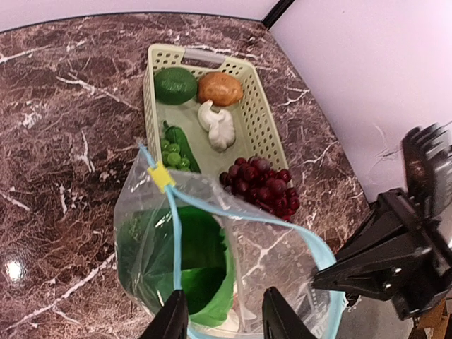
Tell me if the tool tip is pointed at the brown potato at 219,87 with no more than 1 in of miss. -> No
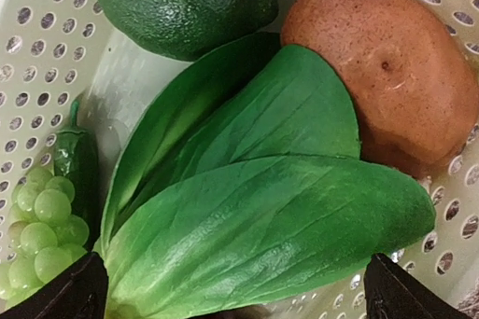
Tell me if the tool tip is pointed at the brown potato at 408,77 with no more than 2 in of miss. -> No
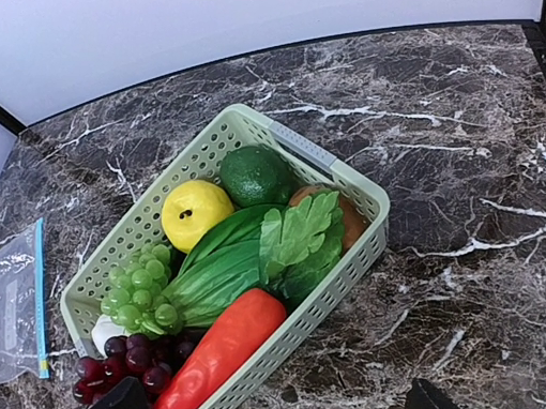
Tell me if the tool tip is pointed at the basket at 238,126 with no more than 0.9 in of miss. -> No
